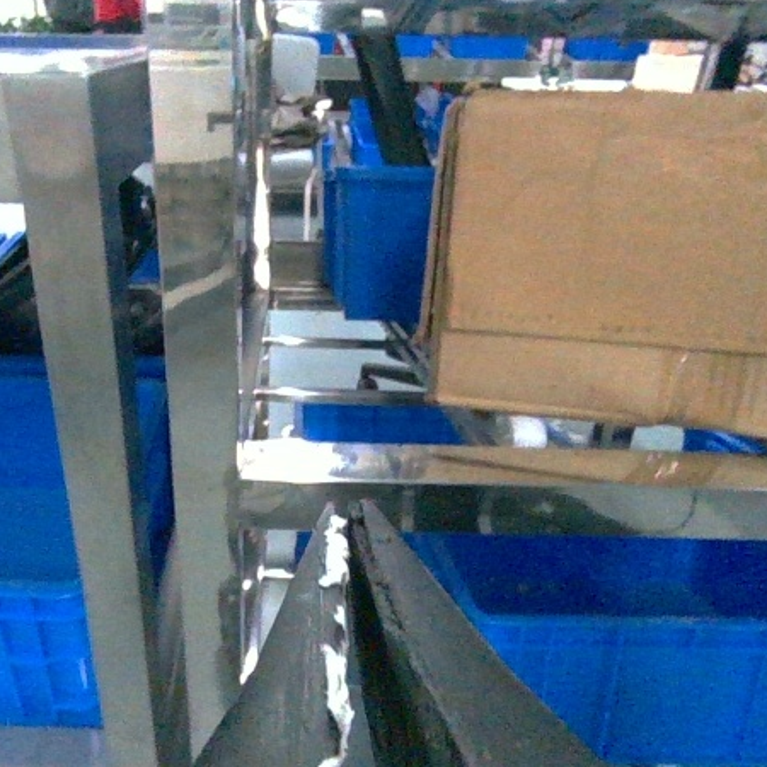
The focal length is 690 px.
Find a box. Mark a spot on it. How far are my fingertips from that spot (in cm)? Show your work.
Where the fingertips would meet: at (352, 528), depth ≈ 10.0 cm
Box: at (622, 254), depth ≈ 41.3 cm
Ahead = object depth - fingertip depth = 41.3 - 10.0 = 31.3 cm
Right of the fingertips ≈ 18.9 cm
Down from the fingertips ≈ -9.3 cm
Total distance = sqrt(ahead^2 + right^2 + down^2) = sqrt(31.3^2 + 18.9^2 + (-9.3)^2) = 37.7 cm
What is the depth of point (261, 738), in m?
0.060
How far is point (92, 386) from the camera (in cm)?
37.0
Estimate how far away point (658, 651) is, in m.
0.641
